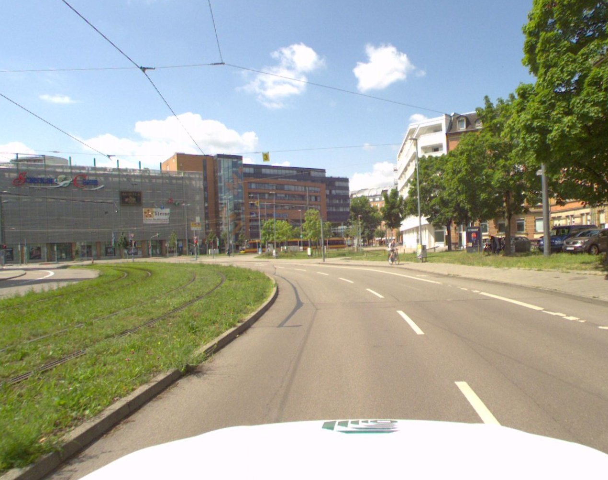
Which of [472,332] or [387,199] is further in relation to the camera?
[387,199]

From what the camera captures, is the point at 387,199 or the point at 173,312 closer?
the point at 173,312

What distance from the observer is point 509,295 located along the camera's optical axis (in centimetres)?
1347

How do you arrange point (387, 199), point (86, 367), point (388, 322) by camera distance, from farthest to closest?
point (387, 199) → point (388, 322) → point (86, 367)

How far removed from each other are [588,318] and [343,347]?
5470mm

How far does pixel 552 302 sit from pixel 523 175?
60.4ft

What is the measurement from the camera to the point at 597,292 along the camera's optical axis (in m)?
11.9

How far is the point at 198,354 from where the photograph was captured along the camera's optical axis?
5.85 m

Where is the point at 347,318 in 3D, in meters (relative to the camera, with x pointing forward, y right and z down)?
(10.10, 1.02, 1.70)

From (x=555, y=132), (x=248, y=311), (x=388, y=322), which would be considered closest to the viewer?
(x=388, y=322)

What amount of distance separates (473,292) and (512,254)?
58.9 feet

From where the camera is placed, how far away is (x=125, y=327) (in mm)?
9291

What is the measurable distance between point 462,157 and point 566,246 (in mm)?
10478

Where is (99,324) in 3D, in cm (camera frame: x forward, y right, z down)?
(979, -399, 167)

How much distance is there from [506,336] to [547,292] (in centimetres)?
728

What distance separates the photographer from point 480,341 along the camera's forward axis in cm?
720

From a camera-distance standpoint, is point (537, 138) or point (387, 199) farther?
point (387, 199)

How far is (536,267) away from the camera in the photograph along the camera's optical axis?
67.1 feet

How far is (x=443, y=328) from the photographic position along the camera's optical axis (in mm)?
8467

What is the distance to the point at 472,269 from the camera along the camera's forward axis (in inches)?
935

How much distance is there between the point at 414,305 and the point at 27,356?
8488 mm

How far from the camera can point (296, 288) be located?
18307mm

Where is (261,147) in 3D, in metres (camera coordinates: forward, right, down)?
(21.92, -1.80, -4.22)
